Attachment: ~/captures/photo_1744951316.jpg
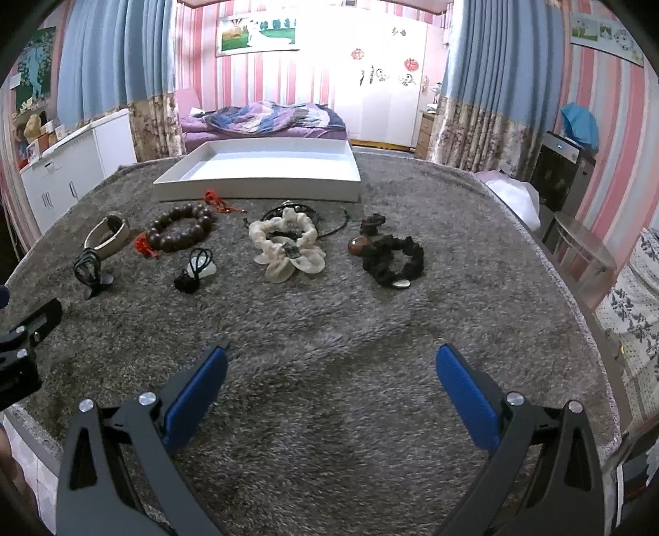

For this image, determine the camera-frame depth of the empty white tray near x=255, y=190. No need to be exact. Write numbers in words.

Three hundred forty-five millimetres.

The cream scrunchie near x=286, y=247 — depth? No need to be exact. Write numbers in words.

Two hundred forty-five millimetres.

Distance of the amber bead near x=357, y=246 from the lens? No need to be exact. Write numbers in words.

Two hundred seventy-four millimetres.

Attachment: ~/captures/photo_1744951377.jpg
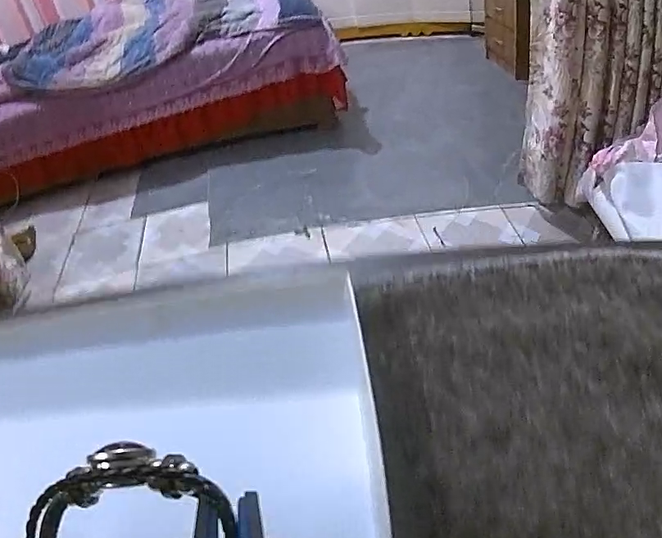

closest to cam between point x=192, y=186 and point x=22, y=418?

Point x=22, y=418.

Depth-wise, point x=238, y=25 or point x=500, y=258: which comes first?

Point x=500, y=258.

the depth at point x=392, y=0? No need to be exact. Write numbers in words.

Three thousand ninety-five millimetres.

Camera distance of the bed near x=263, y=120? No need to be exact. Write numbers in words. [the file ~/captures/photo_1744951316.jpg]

Two thousand sixty millimetres.

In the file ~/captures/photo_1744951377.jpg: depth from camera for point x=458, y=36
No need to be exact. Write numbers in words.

Three thousand two hundred four millimetres.

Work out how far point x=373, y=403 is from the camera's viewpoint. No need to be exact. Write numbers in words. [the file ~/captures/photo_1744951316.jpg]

One hundred fifty-six millimetres.

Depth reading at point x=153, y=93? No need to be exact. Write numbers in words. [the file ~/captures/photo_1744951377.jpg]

One thousand eight hundred fifty-seven millimetres.

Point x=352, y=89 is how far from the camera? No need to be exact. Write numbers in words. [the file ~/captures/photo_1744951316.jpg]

Two thousand eight hundred ninety-two millimetres.

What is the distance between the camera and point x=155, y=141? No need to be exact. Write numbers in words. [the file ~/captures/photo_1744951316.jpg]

One thousand two hundred fifty-one millimetres.

